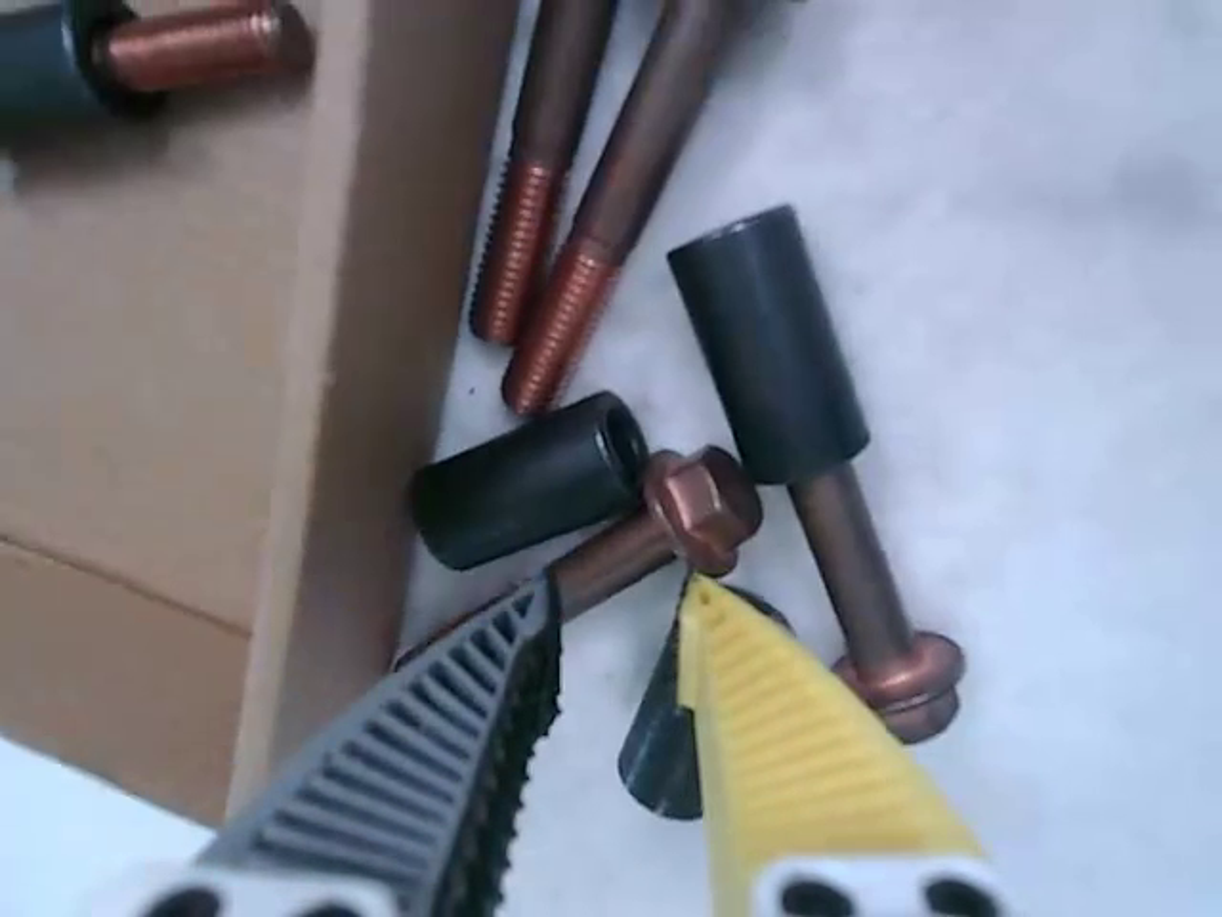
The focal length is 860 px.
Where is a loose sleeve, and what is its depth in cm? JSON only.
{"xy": [526, 482], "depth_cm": 13.6}
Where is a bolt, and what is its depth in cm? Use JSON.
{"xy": [695, 511], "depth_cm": 12.8}
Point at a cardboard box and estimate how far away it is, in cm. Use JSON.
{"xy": [354, 325], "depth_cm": 11.1}
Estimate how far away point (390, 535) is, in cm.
14.5
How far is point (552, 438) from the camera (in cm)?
13.4
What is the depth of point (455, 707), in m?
0.100
